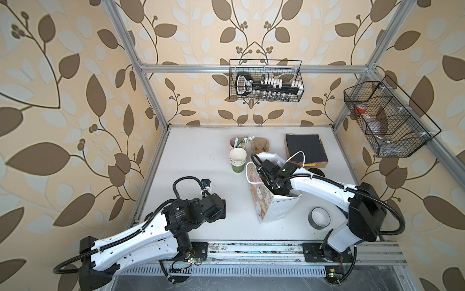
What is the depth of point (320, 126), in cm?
124.3
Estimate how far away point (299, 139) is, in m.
1.09
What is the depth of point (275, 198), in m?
0.65
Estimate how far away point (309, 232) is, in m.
0.82
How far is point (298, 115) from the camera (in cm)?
119.6
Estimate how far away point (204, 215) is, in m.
0.55
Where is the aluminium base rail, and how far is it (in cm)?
(296, 250), 76.9 cm
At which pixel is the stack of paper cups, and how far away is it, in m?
(237, 157), 0.967 m
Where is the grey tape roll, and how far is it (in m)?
(311, 222), 0.808 m
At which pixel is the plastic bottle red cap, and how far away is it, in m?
(371, 120), 0.703 m
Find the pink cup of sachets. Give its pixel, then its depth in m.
(235, 141), 0.900 m
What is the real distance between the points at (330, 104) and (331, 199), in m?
0.81
